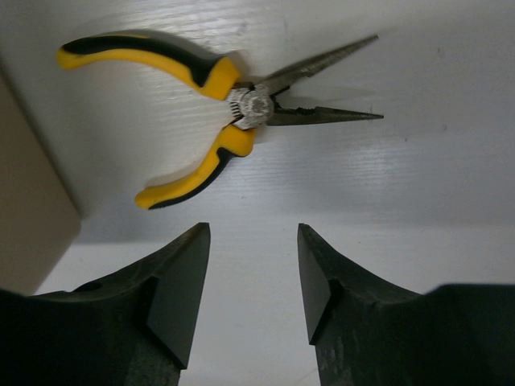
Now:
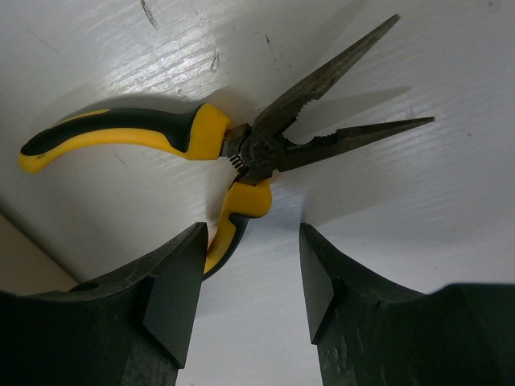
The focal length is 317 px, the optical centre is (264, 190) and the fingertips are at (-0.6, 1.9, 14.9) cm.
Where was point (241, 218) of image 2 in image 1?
[226, 154]
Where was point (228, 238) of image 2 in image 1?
[210, 168]
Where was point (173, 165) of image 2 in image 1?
[181, 100]
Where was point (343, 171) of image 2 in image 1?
[311, 142]
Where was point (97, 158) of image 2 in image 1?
[122, 75]
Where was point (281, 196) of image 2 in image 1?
[262, 145]
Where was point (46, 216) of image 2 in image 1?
[55, 113]
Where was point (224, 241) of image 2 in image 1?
[206, 170]
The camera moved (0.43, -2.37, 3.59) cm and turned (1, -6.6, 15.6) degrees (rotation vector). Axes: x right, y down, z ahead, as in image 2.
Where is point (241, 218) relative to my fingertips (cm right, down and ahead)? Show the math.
Same point in image 1: (226, 154)
Lens distortion: small
Without the rotation = (226, 154) rotated by (-1, 6.6, -15.6) degrees = (255, 166)
Shift in y = 166 − 218 = -52 px
Pixels from centre = 166 − 190 = -24 px
Depth = (focal length × move down − pixels from centre × move ahead) ÷ shift = (317 × (-2.37) − (-24) × 3.59) ÷ (-52) = (-751.29 − (-86.16)) ÷ (-52) = -665.13 ÷ (-52) = 12.8 cm
Right of the camera = (x − centre x) × depth ÷ focal length = (241 − 264) × 12.8 ÷ 317 = -0.9 cm
Down from the camera = (y − centre y) × depth ÷ focal length = (218 − 190) × 12.8 ÷ 317 = 1.1 cm
From the fingertips = (right, down, depth) − fingertips = (-0.9, 1.1, 12.8) − (-0.6, 1.9, 14.9) = (-0.3, -0.8, -2.1) cm
Between the fingers? no
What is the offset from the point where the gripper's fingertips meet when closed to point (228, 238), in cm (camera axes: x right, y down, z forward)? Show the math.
Same point in image 1: (210, 168)
Lens distortion: small
Without the rotation = (210, 168) rotated by (-1, 6.6, -15.6) degrees = (243, 184)
Shift in y = 184 − 238 = -54 px
Pixels from centre = 184 − 190 = -6 px
Depth = (focal length × move down − pixels from centre × move ahead) ÷ shift = (317 × (-2.37) − (-6) × 3.59) ÷ (-54) = (-751.29 − (-21.54)) ÷ (-54) = -729.75 ÷ (-54) = 13.5 cm
Right of the camera = (x − centre x) × depth ÷ focal length = (228 − 264) × 13.5 ÷ 317 = -1.5 cm
Down from the camera = (y − centre y) × depth ÷ focal length = (238 − 190) × 13.5 ÷ 317 = 2.0 cm
From the fingertips = (right, down, depth) − fingertips = (-1.5, 2.0, 13.5) − (-0.6, 1.9, 14.9) = (-0.9, 0.1, -1.4) cm
Between the fingers? maybe
